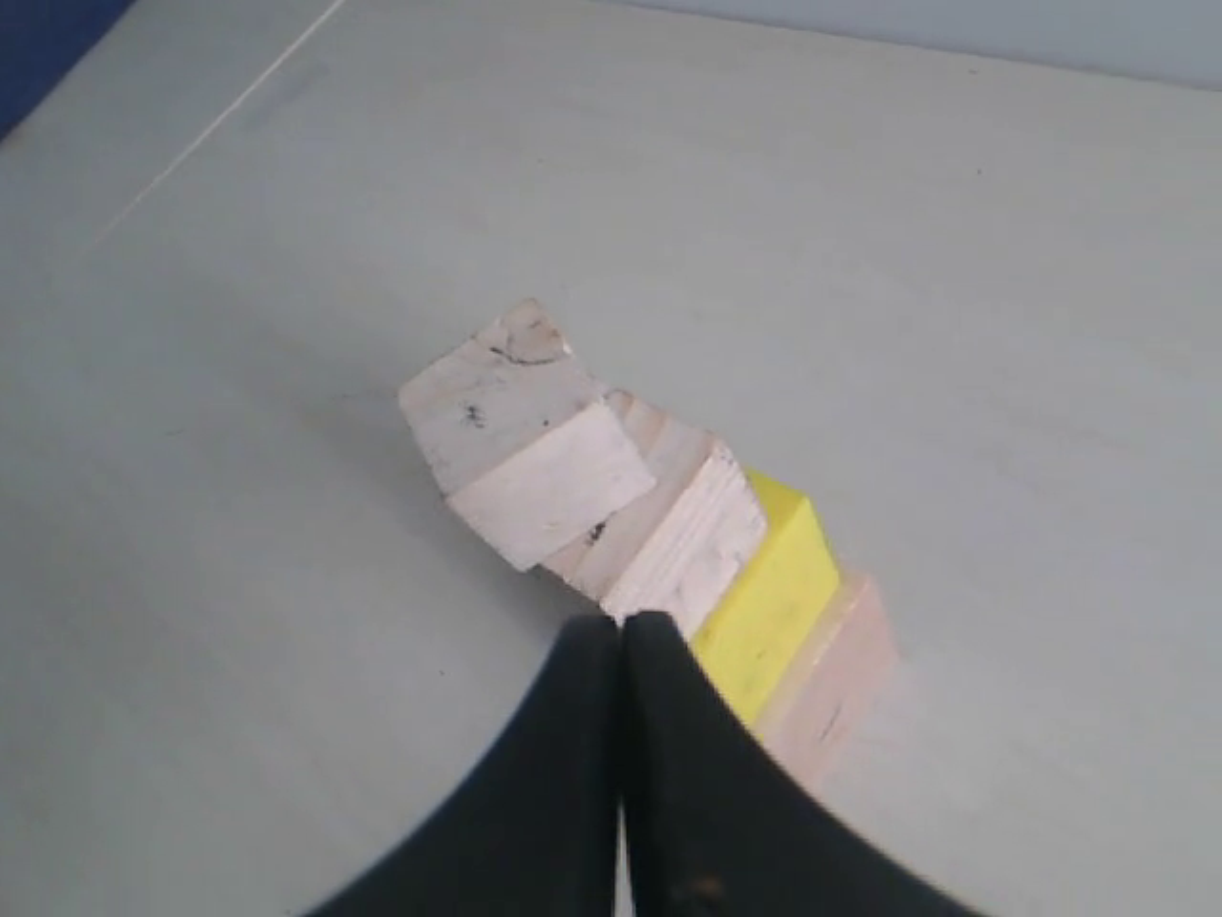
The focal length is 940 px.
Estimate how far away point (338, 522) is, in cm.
51.4
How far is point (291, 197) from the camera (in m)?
0.704
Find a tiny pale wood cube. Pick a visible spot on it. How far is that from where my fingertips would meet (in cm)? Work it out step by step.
Where the fingertips would meet: pixel (620, 687), depth ≈ 12.0 cm
Tiny pale wood cube: pixel (531, 459), depth ≈ 20.0 cm
Ahead = object depth − fingertip depth = 20.0 − 12.0 = 8.0 cm
Right of the fingertips ≈ -1.8 cm
Down from the fingertips ≈ -2.6 cm
Distance = √(ahead² + right² + down²) = √(8.0² + (-1.8)² + (-2.6)²) = 8.6 cm
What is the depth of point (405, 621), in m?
0.463
